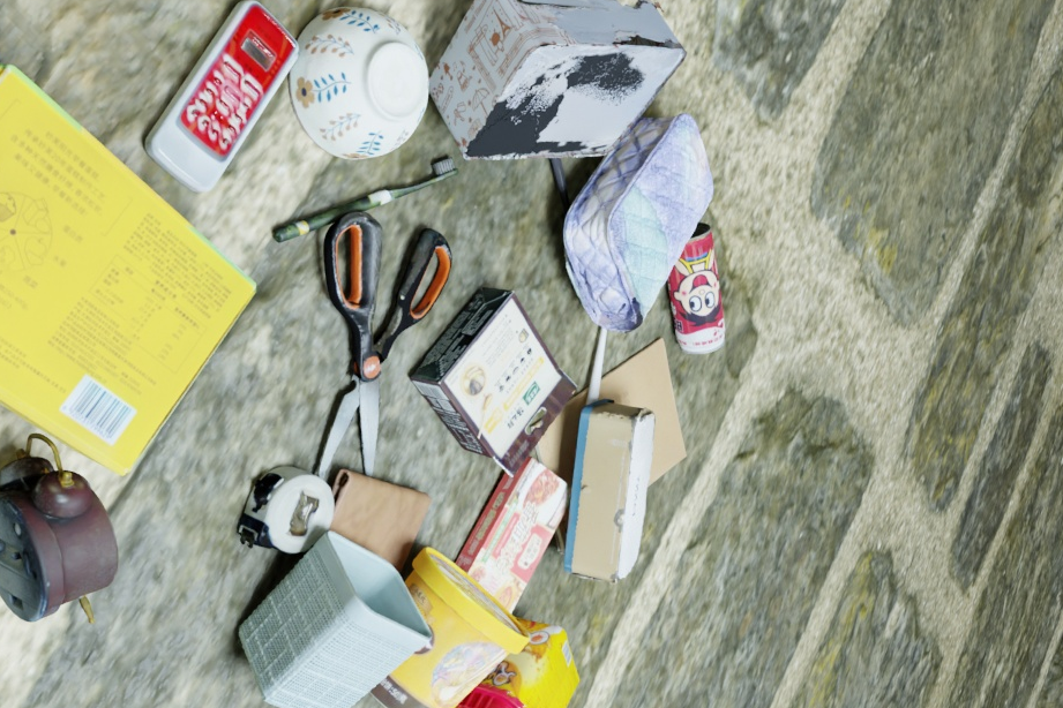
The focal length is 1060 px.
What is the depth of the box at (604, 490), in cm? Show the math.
Edges: (620, 404), (599, 579)
Physical span ≈ 17.3 cm
Apparent span = √((620 - 599)² + (579 - 404)²) = 176 px
Depth = focal length · physical span / apparent span = 1060 · 17.3 / 176 = 104.2 cm
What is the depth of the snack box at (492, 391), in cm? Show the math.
Edges: (535, 329), (452, 434)
Physical span ≈ 12.0 cm
Apparent span = √((535 - 452)² + (434 - 329)²) = 134 px
Depth = focal length · physical span / apparent span = 1060 · 12.0 / 134 = 94.9 cm
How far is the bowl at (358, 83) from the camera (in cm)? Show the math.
Edges: (358, 7), (358, 159)
Physical span ≈ 11.4 cm
Apparent span = 159 - 7 = 152 px
Depth = focal length · physical span / apparent span = 1060 · 11.4 / 152 = 79.5 cm
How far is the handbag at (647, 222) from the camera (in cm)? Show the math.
Edges: (690, 115), (584, 309)
Physical span ≈ 21.2 cm
Apparent span = √((690 - 584)² + (309 - 115)²) = 221 px
Depth = focal length · physical span / apparent span = 1060 · 21.2 / 221 = 101.7 cm
